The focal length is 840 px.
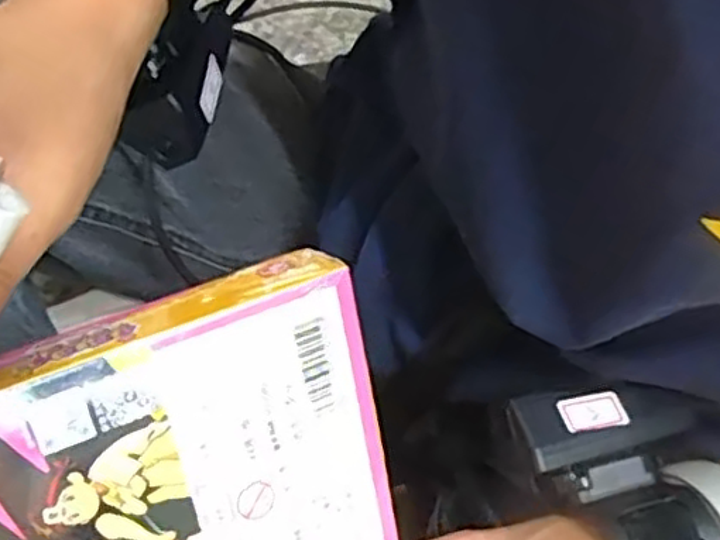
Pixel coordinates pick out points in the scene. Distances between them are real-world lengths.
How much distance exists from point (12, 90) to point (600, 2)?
0.504 ft

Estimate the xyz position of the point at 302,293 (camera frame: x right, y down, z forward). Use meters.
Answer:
(-0.017, 0.007, 0.245)

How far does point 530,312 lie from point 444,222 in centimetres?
7.3

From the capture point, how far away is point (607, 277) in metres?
0.282

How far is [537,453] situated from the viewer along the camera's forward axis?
29.7 centimetres

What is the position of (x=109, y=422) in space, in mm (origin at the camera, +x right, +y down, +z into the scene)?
(-69, 42, 222)

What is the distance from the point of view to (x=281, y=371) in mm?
246

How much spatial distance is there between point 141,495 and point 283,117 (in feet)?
0.932

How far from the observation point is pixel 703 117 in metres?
0.220

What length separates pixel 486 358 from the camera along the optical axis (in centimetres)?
37.9

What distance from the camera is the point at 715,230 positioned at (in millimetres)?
237

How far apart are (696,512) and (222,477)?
156 mm

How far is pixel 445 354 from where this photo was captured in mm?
384

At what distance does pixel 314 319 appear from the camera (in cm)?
24.9

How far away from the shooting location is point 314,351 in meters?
0.250

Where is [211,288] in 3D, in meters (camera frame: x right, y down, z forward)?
(-0.045, 0.006, 0.250)

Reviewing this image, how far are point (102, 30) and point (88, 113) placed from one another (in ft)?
0.104

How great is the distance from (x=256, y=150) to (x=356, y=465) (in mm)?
243
